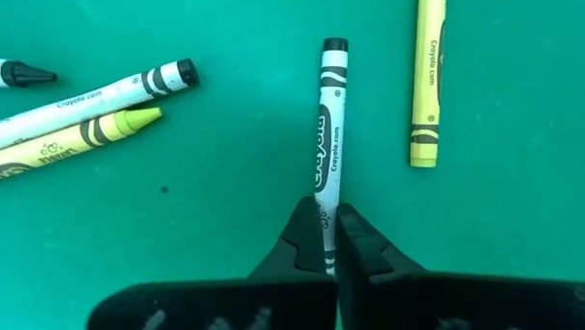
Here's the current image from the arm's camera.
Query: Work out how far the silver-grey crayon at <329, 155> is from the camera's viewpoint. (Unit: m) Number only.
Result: 0.098
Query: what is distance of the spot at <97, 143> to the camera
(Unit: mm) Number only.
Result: 94
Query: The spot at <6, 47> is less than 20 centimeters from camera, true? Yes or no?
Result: yes
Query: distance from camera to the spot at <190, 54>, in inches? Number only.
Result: 3.8
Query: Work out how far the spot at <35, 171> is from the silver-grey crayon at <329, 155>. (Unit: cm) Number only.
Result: 9.2
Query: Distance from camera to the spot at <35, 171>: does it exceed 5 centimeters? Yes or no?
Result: yes
